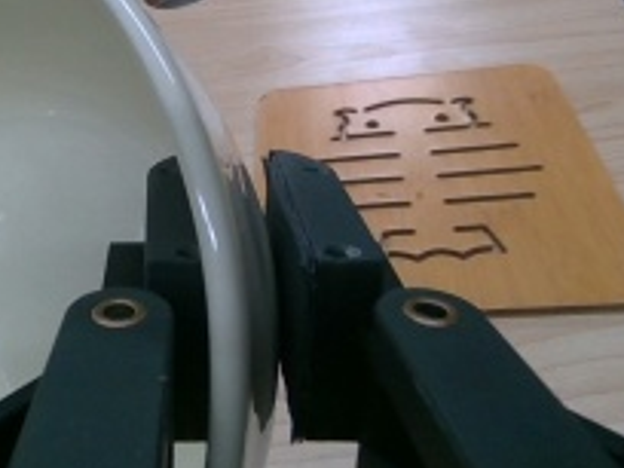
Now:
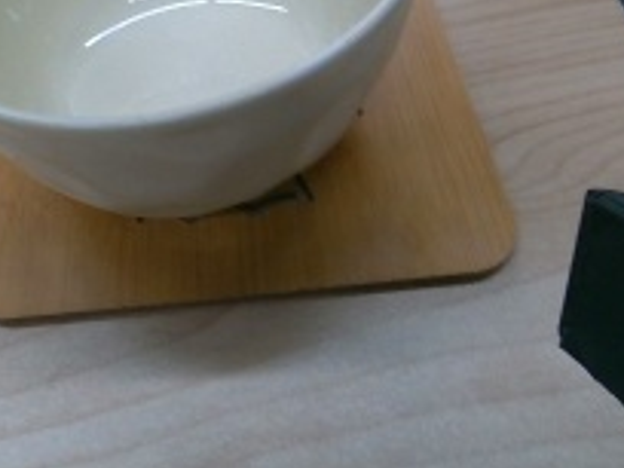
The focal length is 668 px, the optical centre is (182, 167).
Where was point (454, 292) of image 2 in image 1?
[620, 317]
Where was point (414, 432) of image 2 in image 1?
[602, 403]
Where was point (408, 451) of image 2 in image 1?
[599, 415]
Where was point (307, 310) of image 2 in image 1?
[511, 324]
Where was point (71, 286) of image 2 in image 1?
hidden
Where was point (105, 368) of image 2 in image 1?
hidden
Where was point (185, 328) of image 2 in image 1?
hidden
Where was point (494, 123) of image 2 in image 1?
out of view
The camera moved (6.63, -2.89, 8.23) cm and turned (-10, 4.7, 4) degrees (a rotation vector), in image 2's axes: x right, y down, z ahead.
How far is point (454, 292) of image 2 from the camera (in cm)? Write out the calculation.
In image 1: (620, 317)
Lens distortion: small
With the camera's turn undone = (620, 317) rotated by (10, -4.7, -4) degrees = (543, 167)
Parallax in y = 167 − 292 = -125 px
Pixels from centre = 167 − 167 = 0 px
Depth = (focal length × move down − pixels from centre × move ahead) / parallax = (668 × (-2.89) − 0 × 8.23) / (-125) = (-1930.52 − 0) / (-125) = -1930.52 / (-125) = 15.4 cm
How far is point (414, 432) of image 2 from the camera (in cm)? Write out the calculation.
In image 1: (602, 403)
Lens distortion: small
With the camera's turn undone = (602, 403) rotated by (10, -4.7, -4) degrees = (525, 246)
Parallax in y = 246 − 432 = -186 px
Pixels from centre = 246 − 167 = 79 px
Depth = (focal length × move down − pixels from centre × move ahead) / parallax = (668 × (-2.89) − 79 × 8.23) / (-186) = (-1930.52 − 650.17) / (-186) = -2580.69 / (-186) = 13.9 cm
